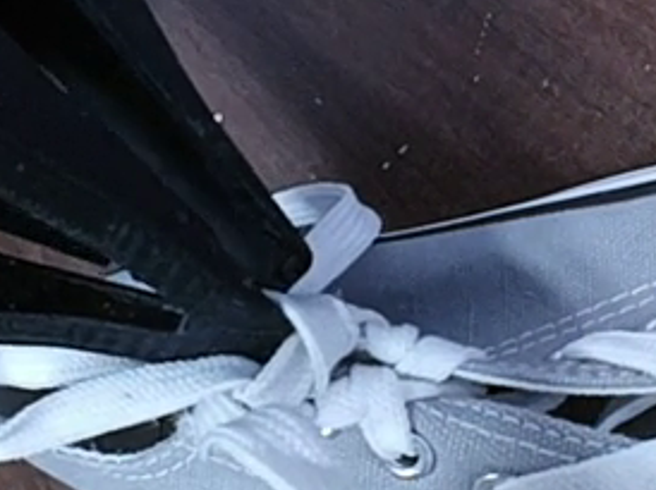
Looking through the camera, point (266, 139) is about 216 mm away.
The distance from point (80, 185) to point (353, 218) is 62 mm.
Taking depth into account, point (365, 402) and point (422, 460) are 13 mm apart.
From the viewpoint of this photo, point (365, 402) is 122 mm away.
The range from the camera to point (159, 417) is 132 mm.
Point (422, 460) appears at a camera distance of 121 mm.
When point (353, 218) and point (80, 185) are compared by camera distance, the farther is point (353, 218).
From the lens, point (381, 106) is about 201 mm away.
